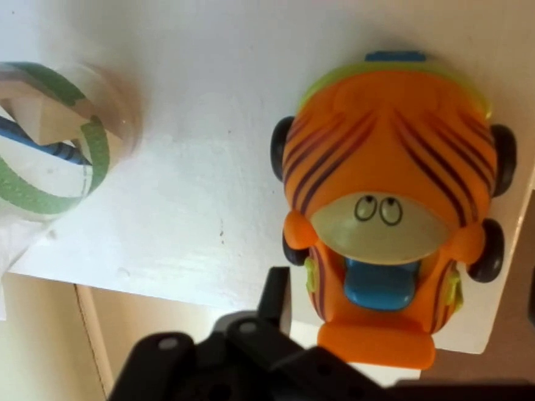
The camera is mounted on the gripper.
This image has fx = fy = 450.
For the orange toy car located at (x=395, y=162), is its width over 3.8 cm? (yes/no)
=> yes
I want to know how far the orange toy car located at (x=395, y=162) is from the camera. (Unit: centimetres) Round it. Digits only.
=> 15
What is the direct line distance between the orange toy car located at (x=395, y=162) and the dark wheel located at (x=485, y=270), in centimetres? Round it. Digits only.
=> 8
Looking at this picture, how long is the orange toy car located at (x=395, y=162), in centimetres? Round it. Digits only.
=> 12
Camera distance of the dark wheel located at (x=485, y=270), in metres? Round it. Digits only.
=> 0.19
